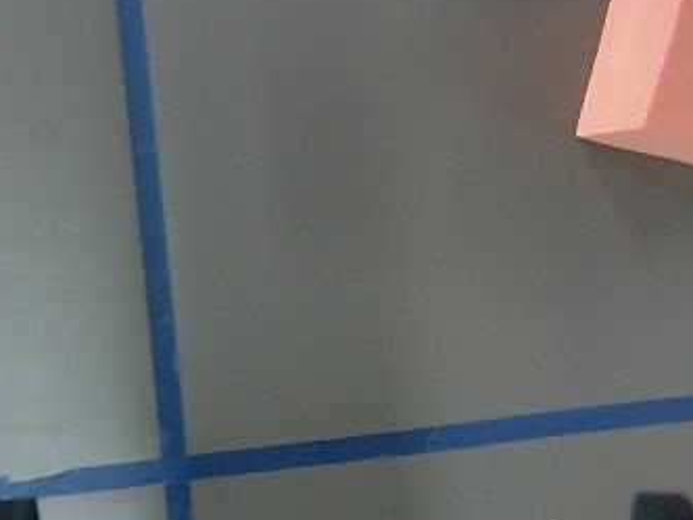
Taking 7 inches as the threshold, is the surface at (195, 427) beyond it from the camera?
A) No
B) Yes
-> B
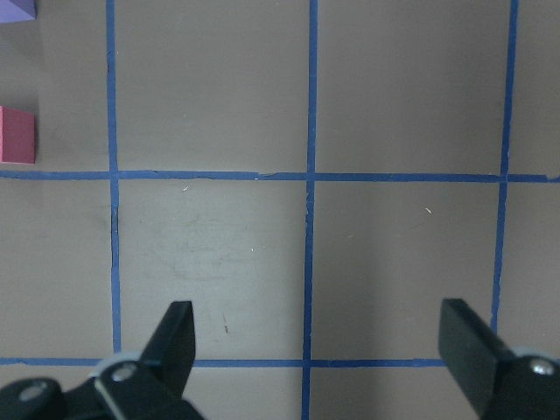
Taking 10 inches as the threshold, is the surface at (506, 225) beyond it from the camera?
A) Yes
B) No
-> A
